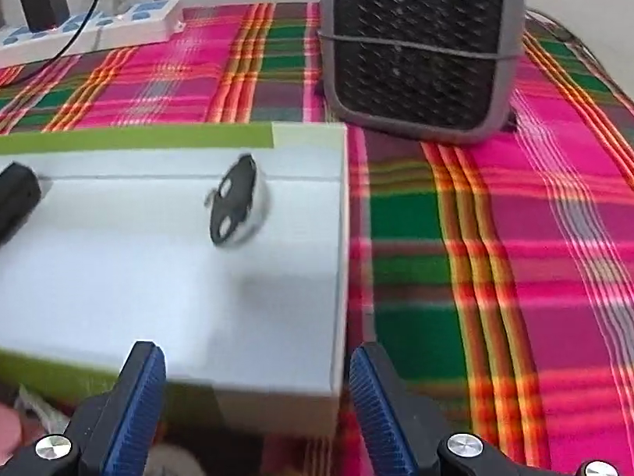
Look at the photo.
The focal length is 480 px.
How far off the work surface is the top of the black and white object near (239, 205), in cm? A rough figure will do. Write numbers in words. three centimetres
